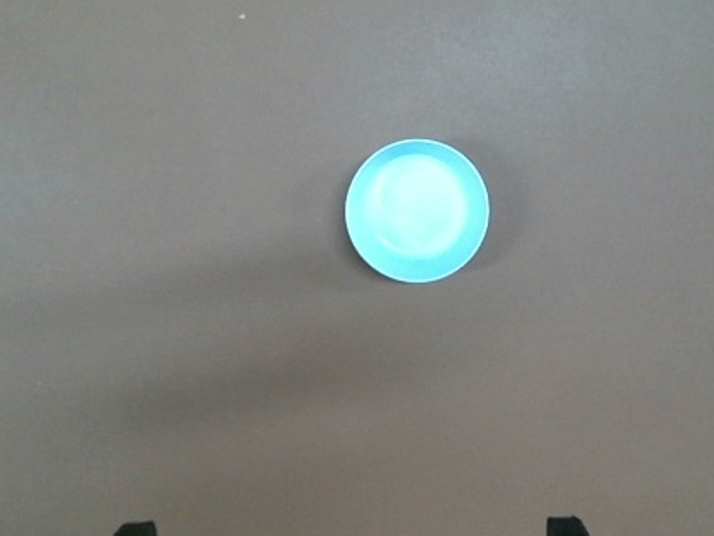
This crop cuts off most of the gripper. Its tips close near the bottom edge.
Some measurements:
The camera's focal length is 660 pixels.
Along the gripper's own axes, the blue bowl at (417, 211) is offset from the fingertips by 3.3cm right, 8.0cm up and 43.6cm forward.
